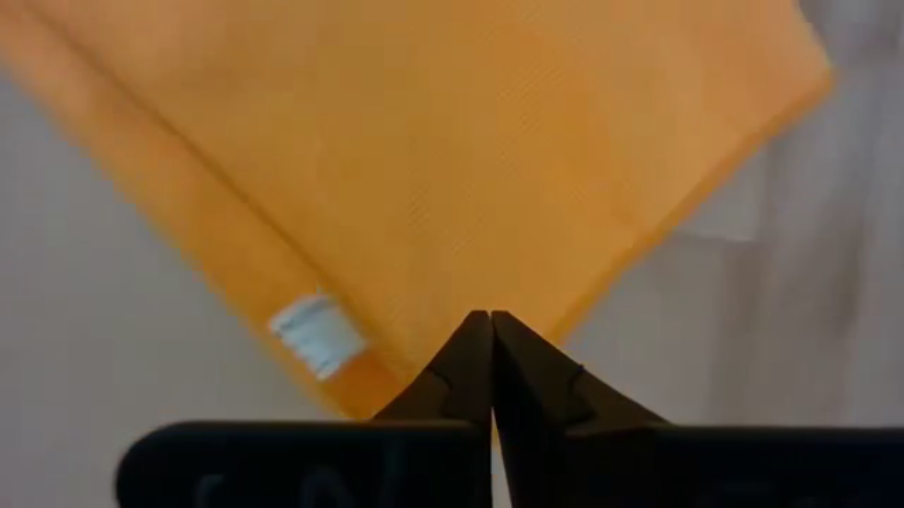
the orange towel observed depth:
14 cm
the small white label grip opening:
2 cm
